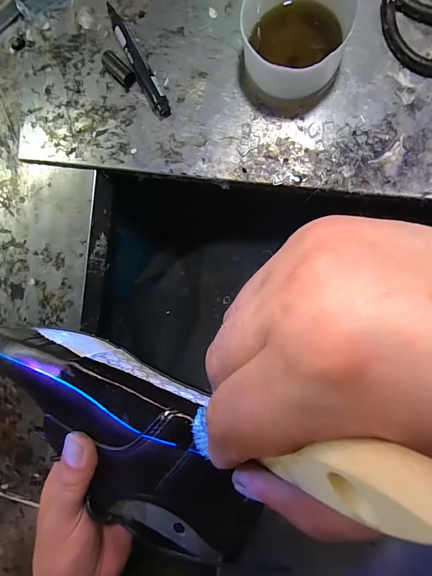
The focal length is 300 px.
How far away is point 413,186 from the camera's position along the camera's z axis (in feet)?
0.95

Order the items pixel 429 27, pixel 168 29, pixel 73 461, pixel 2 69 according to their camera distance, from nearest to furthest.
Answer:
pixel 73 461
pixel 429 27
pixel 168 29
pixel 2 69

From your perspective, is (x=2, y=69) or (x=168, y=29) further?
(x=2, y=69)

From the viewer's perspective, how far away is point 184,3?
0.31 m

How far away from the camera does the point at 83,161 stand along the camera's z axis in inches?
13.37

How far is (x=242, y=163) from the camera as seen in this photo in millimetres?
313

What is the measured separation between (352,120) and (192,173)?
0.17 metres

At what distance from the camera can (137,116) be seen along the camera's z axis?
327 mm

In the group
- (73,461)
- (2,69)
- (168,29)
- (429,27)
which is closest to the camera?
(73,461)

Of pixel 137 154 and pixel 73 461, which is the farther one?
pixel 137 154

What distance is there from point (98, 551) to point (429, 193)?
408 mm

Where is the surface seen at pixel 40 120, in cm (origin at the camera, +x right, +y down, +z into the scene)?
(-20.1, -19.2, 34.4)

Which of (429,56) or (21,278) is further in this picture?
(21,278)

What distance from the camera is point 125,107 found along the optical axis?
1.073ft

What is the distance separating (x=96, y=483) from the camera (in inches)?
8.18

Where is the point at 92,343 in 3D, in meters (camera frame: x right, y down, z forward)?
(-0.104, 0.046, 0.254)

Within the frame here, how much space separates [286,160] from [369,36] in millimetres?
135

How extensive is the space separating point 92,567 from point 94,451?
8.4 cm

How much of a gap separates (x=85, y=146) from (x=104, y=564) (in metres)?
0.38

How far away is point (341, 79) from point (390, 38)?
0.05 meters

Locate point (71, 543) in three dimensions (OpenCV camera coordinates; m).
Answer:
(-0.093, 0.164, 0.196)

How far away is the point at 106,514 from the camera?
0.21m

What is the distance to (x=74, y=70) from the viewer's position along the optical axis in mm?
334
